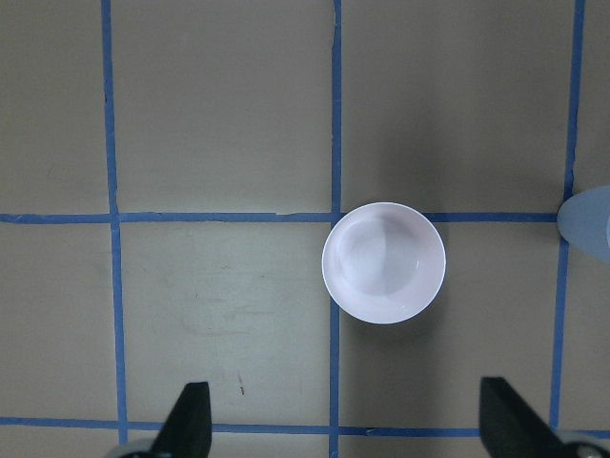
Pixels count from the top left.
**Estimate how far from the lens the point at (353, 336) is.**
484 mm

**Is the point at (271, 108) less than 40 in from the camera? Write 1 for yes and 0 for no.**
1

